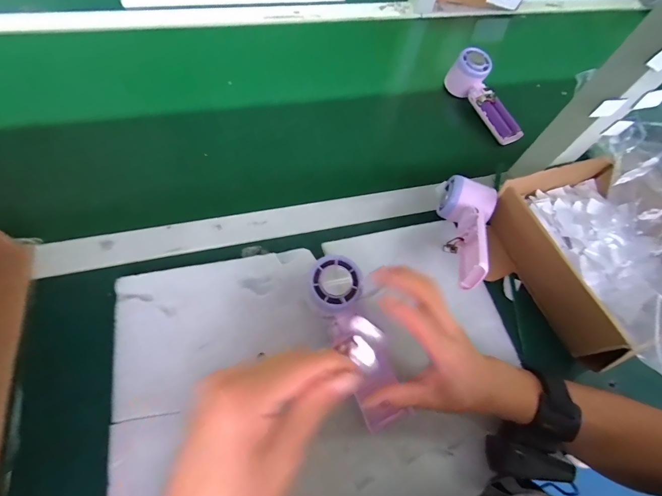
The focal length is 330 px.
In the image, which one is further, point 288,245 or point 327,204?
point 327,204

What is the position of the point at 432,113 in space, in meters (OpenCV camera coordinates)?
(0.191, -0.255, 0.618)

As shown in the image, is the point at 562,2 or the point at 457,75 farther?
the point at 562,2

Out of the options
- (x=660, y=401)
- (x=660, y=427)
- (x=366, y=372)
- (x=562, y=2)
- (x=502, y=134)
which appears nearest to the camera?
(x=366, y=372)

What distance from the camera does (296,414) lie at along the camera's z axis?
0.574 feet

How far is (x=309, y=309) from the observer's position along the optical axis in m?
0.345

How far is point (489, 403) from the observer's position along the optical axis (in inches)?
10.91

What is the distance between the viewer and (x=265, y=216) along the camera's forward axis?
0.418 m

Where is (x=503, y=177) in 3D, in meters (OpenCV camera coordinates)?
(0.251, -0.103, 0.477)

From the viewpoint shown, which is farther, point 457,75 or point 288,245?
point 457,75

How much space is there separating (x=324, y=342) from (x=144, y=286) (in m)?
0.202

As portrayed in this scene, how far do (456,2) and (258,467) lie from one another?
2.842 feet

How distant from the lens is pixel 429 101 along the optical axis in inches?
23.95

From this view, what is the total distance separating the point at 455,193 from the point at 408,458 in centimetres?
29.3

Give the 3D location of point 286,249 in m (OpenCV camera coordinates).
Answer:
(-0.055, 0.002, 0.397)

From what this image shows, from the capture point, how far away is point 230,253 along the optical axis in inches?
15.36

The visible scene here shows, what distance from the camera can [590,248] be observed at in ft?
1.316

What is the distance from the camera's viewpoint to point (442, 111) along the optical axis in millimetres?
599

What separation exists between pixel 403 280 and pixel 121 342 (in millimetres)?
280

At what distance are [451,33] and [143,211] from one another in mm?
718

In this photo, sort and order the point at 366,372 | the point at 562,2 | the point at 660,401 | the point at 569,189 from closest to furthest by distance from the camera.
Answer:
the point at 366,372
the point at 660,401
the point at 569,189
the point at 562,2

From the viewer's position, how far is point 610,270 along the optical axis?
1.310ft

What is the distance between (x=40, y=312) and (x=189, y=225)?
0.168m
